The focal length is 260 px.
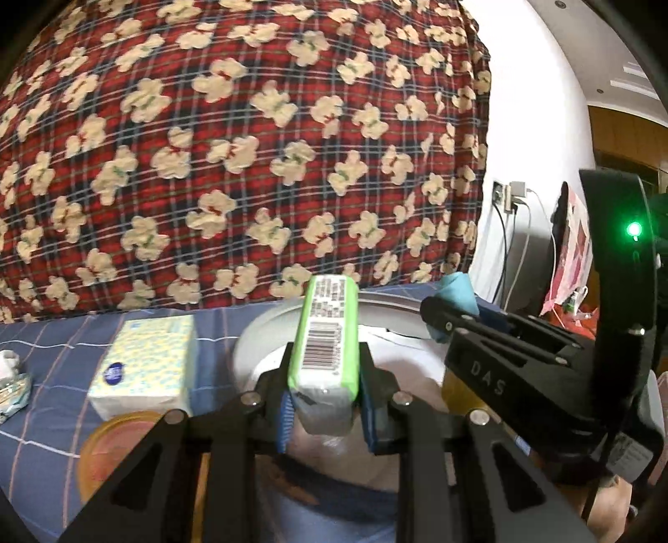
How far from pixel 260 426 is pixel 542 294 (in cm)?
99.7

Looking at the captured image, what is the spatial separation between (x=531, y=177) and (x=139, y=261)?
1.175m

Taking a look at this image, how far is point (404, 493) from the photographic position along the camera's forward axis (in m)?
0.044

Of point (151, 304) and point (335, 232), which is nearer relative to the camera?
point (151, 304)

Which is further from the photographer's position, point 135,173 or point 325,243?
point 325,243

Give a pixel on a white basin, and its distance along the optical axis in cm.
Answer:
(250, 346), 22.7 cm

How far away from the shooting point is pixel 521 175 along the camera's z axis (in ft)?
2.112

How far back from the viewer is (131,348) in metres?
0.184

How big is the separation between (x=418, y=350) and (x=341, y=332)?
0.814 feet

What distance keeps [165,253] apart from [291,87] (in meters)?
0.319

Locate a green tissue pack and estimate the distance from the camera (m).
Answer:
(328, 334), 0.099 m

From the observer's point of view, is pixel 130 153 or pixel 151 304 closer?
pixel 130 153

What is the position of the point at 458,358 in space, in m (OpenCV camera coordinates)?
(0.057, 0.032, 0.098)

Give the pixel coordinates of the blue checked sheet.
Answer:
(50,334)

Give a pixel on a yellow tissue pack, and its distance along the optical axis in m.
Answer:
(144,368), 0.166 m

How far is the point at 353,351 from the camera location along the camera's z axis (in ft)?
0.309

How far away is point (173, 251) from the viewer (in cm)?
33.1

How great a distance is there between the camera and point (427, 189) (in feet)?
1.631

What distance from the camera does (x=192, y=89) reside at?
0.236 m

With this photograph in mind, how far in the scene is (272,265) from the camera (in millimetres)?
422

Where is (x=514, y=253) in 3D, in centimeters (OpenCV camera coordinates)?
(65.1, -11.3, 70.6)
